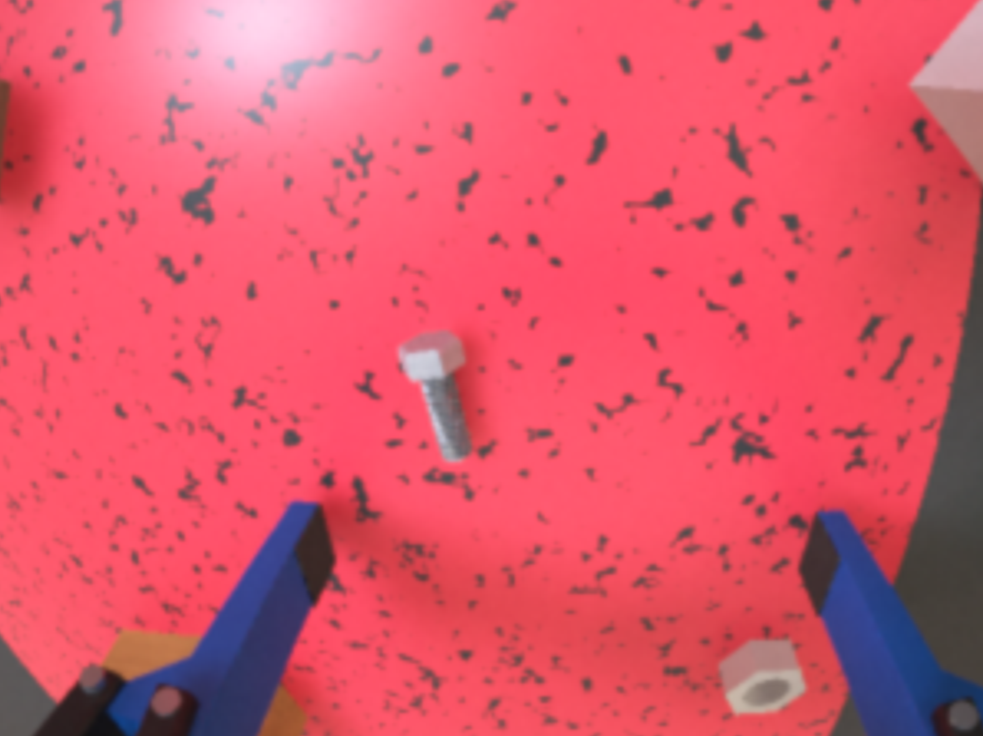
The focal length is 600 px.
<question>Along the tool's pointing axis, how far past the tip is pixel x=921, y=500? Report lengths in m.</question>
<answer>0.007 m</answer>
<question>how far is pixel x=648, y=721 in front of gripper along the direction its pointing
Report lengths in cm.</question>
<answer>0.8 cm</answer>
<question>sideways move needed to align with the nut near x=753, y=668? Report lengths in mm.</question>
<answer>right 44 mm</answer>
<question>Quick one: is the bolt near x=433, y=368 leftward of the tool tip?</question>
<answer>yes</answer>
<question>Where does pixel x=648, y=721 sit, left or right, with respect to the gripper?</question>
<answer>right</answer>
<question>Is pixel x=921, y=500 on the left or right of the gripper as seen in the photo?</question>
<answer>right</answer>
